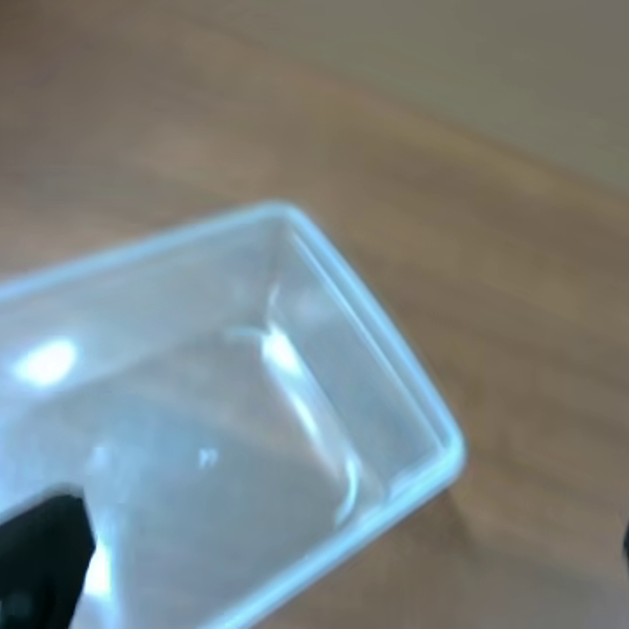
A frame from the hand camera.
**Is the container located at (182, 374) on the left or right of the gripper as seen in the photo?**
left

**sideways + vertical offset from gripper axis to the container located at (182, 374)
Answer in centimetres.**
left by 12.1, down by 12.8

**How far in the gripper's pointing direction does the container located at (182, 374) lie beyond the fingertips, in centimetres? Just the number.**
25.0

